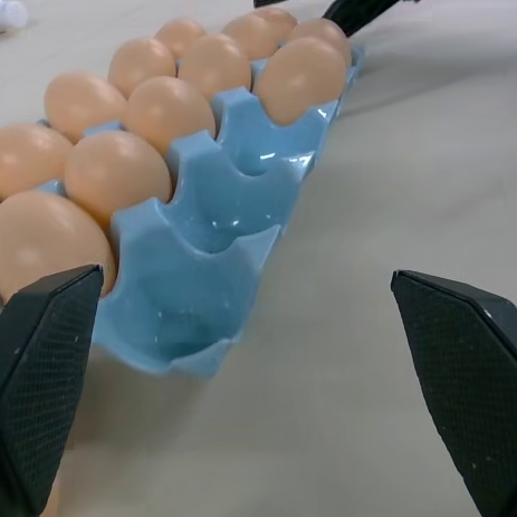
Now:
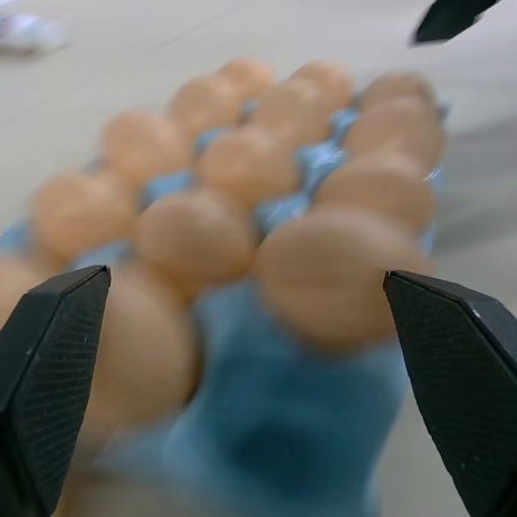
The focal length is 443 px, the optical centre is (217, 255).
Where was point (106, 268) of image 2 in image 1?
on the gripper
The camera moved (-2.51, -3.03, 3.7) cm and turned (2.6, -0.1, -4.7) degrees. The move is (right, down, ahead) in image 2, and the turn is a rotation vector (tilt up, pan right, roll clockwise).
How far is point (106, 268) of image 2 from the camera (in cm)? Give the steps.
Match in image 1: it moves with the camera, so can't triangulate
Depth ≈ 10.1 cm
